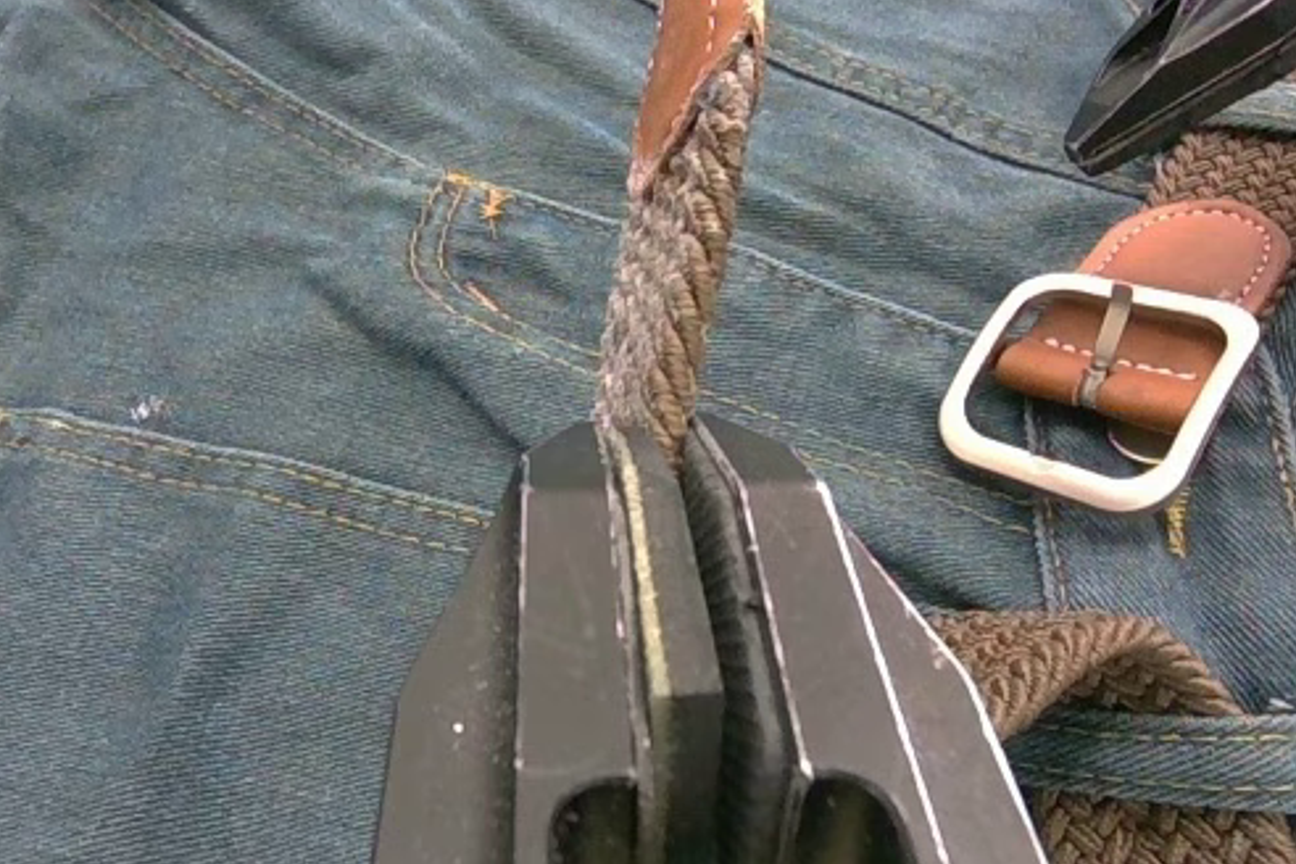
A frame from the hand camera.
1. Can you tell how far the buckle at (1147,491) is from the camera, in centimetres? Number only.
17.3
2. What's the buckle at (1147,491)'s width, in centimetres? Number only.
4.3
